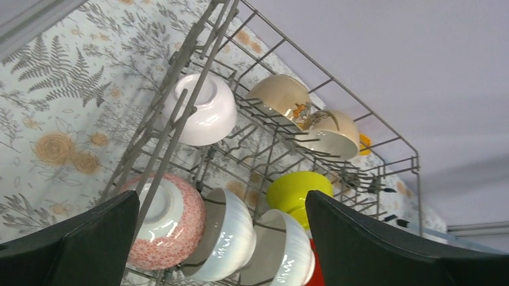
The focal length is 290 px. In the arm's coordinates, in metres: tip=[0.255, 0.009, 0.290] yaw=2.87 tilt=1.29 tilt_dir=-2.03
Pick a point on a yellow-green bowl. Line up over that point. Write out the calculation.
Yellow-green bowl: pixel (288, 190)
Where the gripper would land: (107, 236)
Offset right in the picture ~ 0.238 m
Offset up in the picture ~ 0.075 m
Picture right, in the arm's axes = (cos(yaw), sin(yaw)) = (cos(2.87), sin(2.87)) = (-0.963, 0.268)
Picture up, in the arm's axes = (-sin(yaw), cos(yaw)) = (-0.268, -0.963)
Move = offset right * picture right + offset up * picture up = 0.238 * (-0.963, 0.268) + 0.075 * (-0.268, -0.963) = (-0.249, -0.008) m
Goal = tip + move = (0.255, 0.009) + (-0.249, -0.008) = (0.006, 0.001) m
Distance to move = sqrt((-0.249)**2 + (-0.008)**2) = 0.249 m
Lined up to begin with (within 0.02 m)? 0.249 >= 0.02, so no
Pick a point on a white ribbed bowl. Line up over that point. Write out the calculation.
White ribbed bowl: pixel (282, 260)
Where the gripper would land: (107, 236)
Offset right in the picture ~ 0.174 m
Offset up in the picture ~ -0.029 m
Picture right, in the arm's axes = (cos(yaw), sin(yaw)) = (cos(2.87), sin(2.87)) = (-0.963, 0.268)
Picture up, in the arm's axes = (-sin(yaw), cos(yaw)) = (-0.268, -0.963)
Move = offset right * picture right + offset up * picture up = 0.174 * (-0.963, 0.268) + (-0.029) * (-0.268, -0.963) = (-0.160, 0.075) m
Goal = tip + move = (0.255, 0.009) + (-0.160, 0.075) = (0.095, 0.084) m
Distance to move = sqrt((-0.160)**2 + 0.075**2) = 0.177 m
Lined up to begin with (within 0.02 m)? 0.177 >= 0.02, so no
